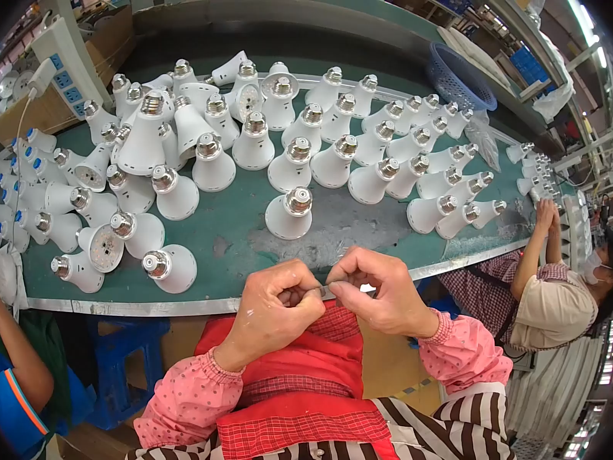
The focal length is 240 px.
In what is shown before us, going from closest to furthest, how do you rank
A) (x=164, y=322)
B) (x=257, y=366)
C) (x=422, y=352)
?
(x=422, y=352)
(x=257, y=366)
(x=164, y=322)

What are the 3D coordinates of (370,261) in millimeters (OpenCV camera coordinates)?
(64, 31, 226)

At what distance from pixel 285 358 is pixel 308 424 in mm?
172

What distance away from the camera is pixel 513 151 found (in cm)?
59.1

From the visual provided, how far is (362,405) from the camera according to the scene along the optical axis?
0.250 metres

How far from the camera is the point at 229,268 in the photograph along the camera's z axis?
301mm

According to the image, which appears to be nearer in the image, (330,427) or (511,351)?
(330,427)

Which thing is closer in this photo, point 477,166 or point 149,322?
point 477,166

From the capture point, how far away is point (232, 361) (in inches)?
8.26

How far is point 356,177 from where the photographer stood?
360 mm

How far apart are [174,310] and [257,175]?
23.0 centimetres

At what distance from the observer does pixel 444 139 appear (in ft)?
1.612

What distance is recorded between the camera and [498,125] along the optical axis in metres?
0.802

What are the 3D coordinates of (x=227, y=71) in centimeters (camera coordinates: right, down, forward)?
(-14.0, -28.3, 33.1)

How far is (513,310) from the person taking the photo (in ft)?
1.602

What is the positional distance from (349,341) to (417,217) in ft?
0.919

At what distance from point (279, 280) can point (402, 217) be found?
0.265 metres

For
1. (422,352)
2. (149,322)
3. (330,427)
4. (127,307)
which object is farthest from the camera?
(149,322)

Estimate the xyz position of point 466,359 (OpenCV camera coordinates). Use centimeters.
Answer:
(20.7, 16.5, 21.6)

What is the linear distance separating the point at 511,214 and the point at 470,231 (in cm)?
27.0

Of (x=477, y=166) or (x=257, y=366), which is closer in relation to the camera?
(x=257, y=366)

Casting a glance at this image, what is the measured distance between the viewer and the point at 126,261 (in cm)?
26.3

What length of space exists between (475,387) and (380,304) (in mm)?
245
